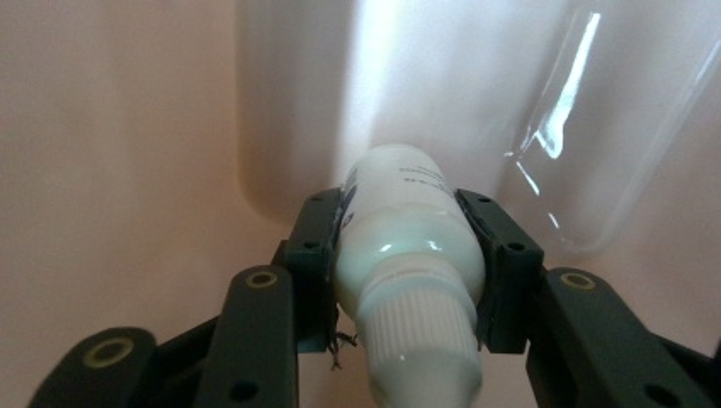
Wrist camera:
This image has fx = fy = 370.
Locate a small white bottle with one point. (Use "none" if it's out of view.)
[405, 238]
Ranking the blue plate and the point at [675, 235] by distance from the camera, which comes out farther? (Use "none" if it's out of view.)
none
